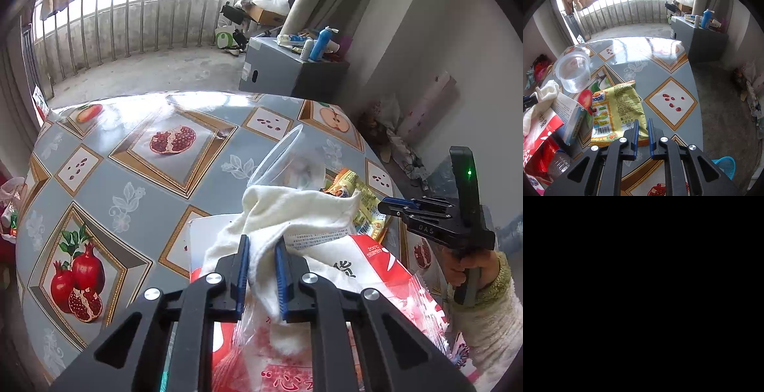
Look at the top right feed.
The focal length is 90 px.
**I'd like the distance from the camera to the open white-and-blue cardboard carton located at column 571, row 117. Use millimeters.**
113 mm

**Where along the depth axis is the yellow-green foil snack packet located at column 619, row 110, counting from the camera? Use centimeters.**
13.3 cm

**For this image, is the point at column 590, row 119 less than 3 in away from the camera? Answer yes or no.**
no

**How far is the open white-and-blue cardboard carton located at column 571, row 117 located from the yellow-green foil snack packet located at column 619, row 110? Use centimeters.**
8.2 cm

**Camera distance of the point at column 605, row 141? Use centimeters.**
10.5 cm

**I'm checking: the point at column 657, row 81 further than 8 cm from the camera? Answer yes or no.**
yes

